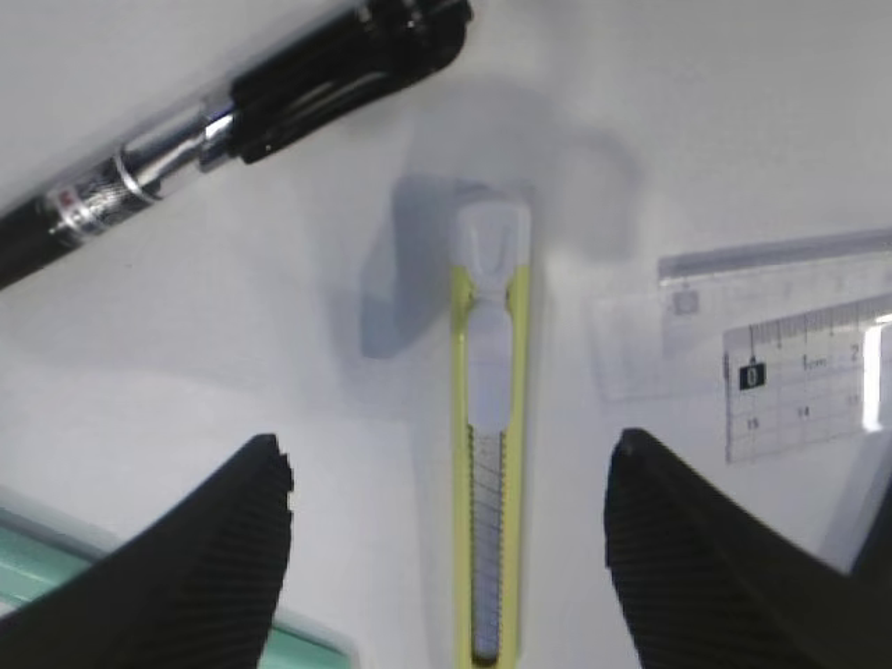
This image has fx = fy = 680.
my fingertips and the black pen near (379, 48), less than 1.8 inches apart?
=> nope
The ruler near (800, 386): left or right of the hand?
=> right
